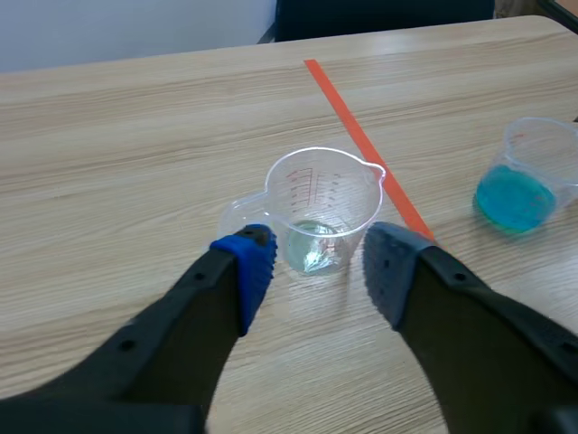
Could you estimate how far the blue cup at (524, 181) is from the camera?
A) 8.1 inches
B) 13.0 inches
C) 5.0 inches
D) 20.8 inches
Answer: B
what depth is point (105, 174) at
A) 8.0 inches
B) 15.4 inches
Answer: B
Which is closer to the camera if you compare point (358, 155) and point (136, 282)?
A) point (358, 155)
B) point (136, 282)
Answer: B
As seen in the photo, which lies farther from the camera: point (498, 201) or point (435, 345)?
A) point (435, 345)
B) point (498, 201)
Answer: B
Please report the distance between the lens and point (212, 355).
A) 7.3 inches
B) 4.1 inches
Answer: B
Can you tell how far point (137, 330) is from the camera?
A) 5.8 inches
B) 3.1 inches
C) 1.6 inches
Answer: B
